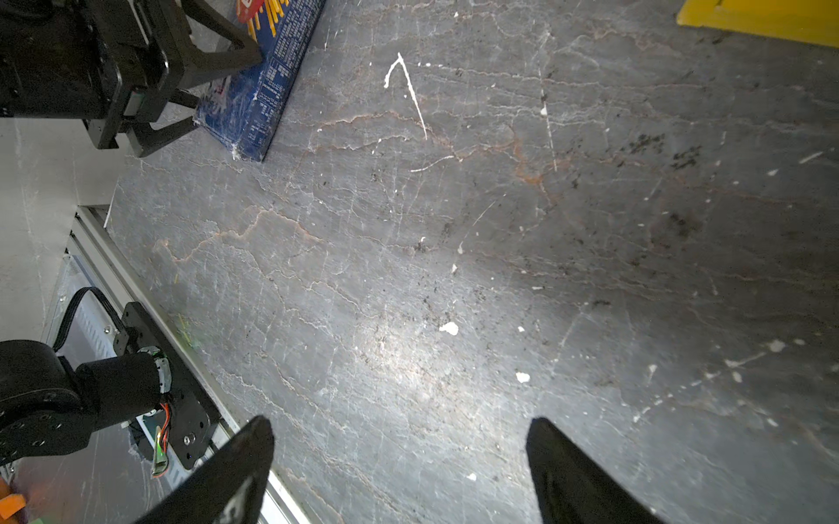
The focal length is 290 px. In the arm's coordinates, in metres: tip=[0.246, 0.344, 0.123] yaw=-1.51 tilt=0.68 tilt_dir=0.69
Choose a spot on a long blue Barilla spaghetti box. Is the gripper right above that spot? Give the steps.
Long blue Barilla spaghetti box: at (243, 102)
Going straight down, the gripper lands at: (472, 354)
Gap right in the picture ≈ -0.183 m
Gap up in the picture ≈ 0.188 m
Picture right, in the arm's axes = (cos(yaw), sin(yaw)) = (cos(-1.51), sin(-1.51)) = (0.061, -0.998)
Picture up, in the arm's axes = (-sin(yaw), cos(yaw)) = (0.998, 0.061)
Move = gap right × picture right + gap up × picture up = -0.183 × (0.061, -0.998) + 0.188 × (0.998, 0.061) = (0.176, 0.194) m
New position = tip + move = (0.246, 0.344) + (0.176, 0.194) = (0.422, 0.538) m
Distance to move = √(0.176² + 0.194²) = 0.262 m
Lined up (within 0.02 m)? 0.262 ≥ 0.02, so no
